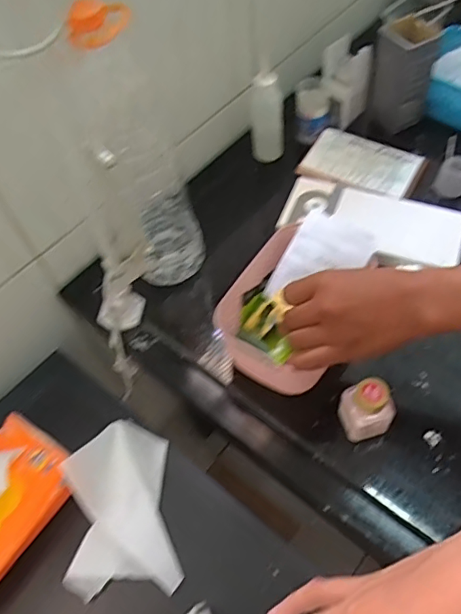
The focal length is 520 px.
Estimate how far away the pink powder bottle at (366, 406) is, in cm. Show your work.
Edges: (362, 380), (381, 435)
Actual size ≈ 5.5 cm
Size in pixels = √((381 − 362)² + (435 − 380)²) = 58 px
Depth = focal length × actual size ÷ size in pixels = 520 × 5.5 ÷ 58 = 49.3 cm
